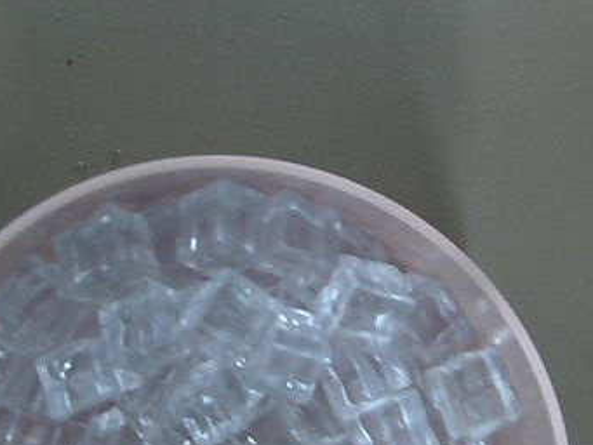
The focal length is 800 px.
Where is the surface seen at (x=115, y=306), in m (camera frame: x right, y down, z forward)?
(-0.058, 0.027, 0.261)

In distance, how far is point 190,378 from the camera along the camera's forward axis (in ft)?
0.891

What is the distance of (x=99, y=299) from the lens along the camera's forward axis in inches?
10.18

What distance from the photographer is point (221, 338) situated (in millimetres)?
265

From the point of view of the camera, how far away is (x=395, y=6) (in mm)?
317

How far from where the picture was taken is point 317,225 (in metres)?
0.252

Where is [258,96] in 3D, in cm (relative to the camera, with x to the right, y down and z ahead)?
(-1.5, -5.0, 32.0)

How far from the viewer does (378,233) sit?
249 mm

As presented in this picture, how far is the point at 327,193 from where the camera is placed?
23.2cm

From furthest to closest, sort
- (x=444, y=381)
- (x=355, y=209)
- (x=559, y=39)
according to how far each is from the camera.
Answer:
(x=559, y=39) → (x=444, y=381) → (x=355, y=209)

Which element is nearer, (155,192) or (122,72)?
(155,192)

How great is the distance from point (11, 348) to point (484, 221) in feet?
0.599

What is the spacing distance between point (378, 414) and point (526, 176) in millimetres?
118

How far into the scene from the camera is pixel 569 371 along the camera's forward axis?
322mm

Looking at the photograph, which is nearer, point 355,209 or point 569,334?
point 355,209

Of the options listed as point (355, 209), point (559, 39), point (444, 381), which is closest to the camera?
point (355, 209)

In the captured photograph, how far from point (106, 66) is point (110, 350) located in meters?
0.118

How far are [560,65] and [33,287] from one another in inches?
8.40

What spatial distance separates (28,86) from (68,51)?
21mm

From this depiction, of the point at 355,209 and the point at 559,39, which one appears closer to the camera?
the point at 355,209

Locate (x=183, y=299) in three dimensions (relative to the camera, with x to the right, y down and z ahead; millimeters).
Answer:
(-37, 25, 261)

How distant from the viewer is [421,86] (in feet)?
1.046

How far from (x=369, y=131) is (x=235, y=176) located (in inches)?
4.04
